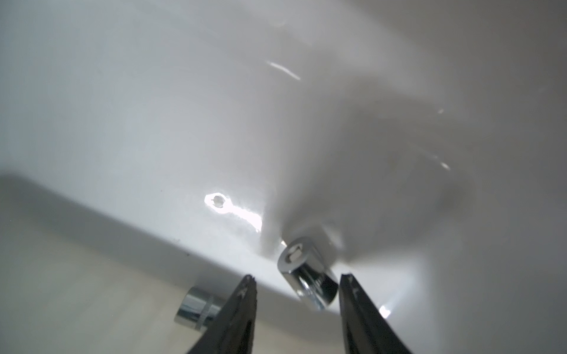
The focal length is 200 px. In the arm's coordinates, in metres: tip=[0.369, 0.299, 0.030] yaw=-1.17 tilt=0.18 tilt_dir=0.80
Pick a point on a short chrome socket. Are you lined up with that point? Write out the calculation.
Short chrome socket: pixel (307, 275)
Where the gripper would land: (292, 284)
Gap right in the picture ≈ 0.007 m
Gap up in the picture ≈ 0.006 m
Picture right, in the arm's axes = (cos(yaw), sin(yaw)) = (cos(-1.17), sin(-1.17)) = (0.390, -0.921)
Picture up, in the arm's axes = (-sin(yaw), cos(yaw)) = (0.921, 0.390)
Move = gap right × picture right + gap up × picture up = 0.007 × (0.390, -0.921) + 0.006 × (0.921, 0.390) = (0.008, -0.004) m
New position = tip + move = (0.369, 0.299) + (0.008, -0.004) = (0.377, 0.295) m
Length of the move = √(0.008² + (-0.004)²) = 0.009 m
Lined up (within 0.02 m)? 0.009 < 0.02, so yes
